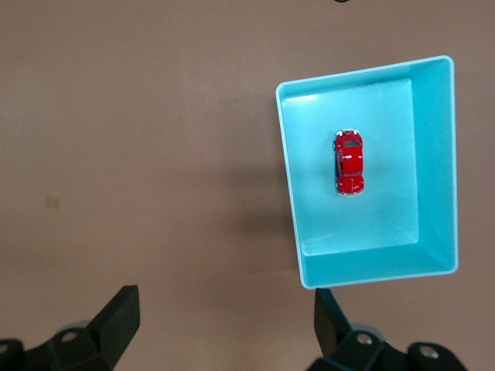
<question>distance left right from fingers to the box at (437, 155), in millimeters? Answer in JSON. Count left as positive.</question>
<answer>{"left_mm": -307}</answer>
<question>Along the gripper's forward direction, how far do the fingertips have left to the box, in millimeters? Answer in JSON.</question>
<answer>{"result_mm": 307}</answer>
